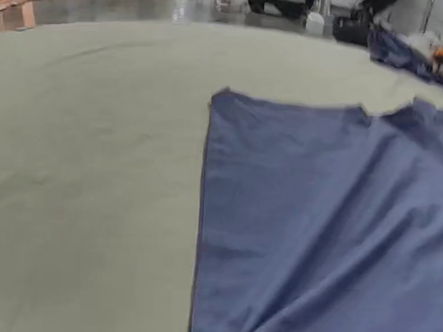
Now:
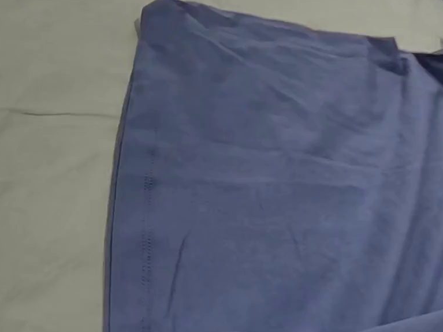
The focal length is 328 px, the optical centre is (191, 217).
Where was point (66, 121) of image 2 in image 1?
[179, 140]
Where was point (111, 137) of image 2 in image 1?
[203, 147]
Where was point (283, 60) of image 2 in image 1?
[290, 121]
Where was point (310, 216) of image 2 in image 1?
[303, 179]
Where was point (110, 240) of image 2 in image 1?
[205, 180]
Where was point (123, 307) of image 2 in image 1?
[213, 202]
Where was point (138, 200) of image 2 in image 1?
[218, 168]
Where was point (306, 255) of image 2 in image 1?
[302, 192]
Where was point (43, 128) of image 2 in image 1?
[166, 141]
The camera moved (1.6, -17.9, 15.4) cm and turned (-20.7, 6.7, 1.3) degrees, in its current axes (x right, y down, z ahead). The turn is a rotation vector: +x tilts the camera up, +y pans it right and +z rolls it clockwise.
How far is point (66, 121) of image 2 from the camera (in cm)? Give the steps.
Match in image 1: (179, 140)
Lens distortion: too large to triangulate
Estimated depth ~ 20.0 cm
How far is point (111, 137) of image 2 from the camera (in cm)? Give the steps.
Match in image 1: (203, 147)
Lens distortion: small
Without the rotation = (203, 147) rotated by (20.7, -6.7, -1.3) degrees = (160, 6)
Parallax in y = 6 - 137 = -131 px
Pixels from centre = 6 - 217 = -211 px
Depth = (focal length * move down - pixels from centre * move ahead) / parallax = (328 * (-17.9) - (-211) * 15.4) / (-131) = (-5871.2 - (-3249.4)) / (-131) = -2621.8 / (-131) = 20.0 cm
